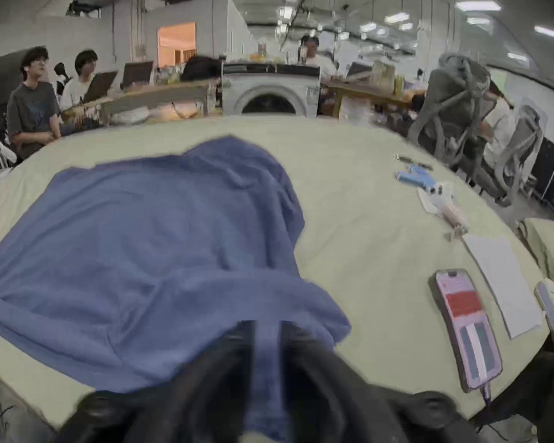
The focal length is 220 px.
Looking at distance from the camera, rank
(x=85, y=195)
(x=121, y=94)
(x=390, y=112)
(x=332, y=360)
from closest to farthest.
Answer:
(x=332, y=360)
(x=85, y=195)
(x=121, y=94)
(x=390, y=112)

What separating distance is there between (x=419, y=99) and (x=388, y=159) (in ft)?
2.958

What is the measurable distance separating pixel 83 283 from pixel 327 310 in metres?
0.262

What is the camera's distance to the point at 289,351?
7.4 centimetres

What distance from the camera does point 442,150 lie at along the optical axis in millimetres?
994

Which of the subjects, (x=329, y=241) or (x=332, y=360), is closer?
(x=332, y=360)

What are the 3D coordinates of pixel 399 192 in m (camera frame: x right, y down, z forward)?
(0.256, -0.061, 0.407)

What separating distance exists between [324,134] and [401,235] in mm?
516

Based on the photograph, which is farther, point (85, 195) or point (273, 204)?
point (85, 195)

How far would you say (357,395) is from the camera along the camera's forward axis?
52mm

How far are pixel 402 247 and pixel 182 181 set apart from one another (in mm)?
374

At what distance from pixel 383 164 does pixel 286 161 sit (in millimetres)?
270

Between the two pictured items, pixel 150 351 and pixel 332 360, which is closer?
pixel 332 360

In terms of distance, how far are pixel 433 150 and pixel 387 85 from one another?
1.640 feet

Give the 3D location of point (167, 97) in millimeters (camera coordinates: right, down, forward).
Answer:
(-627, -729, 1023)

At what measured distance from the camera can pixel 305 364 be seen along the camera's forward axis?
6.7 cm

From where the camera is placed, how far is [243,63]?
1039 millimetres

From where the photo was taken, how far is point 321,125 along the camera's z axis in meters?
0.818

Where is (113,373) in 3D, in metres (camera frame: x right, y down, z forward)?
(-0.135, 0.126, 0.115)

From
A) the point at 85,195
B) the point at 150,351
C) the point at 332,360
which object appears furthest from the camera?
the point at 85,195

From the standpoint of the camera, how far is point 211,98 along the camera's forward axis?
3.891ft

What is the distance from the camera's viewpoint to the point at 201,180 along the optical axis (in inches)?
14.34

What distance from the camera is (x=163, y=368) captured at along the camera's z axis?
126mm
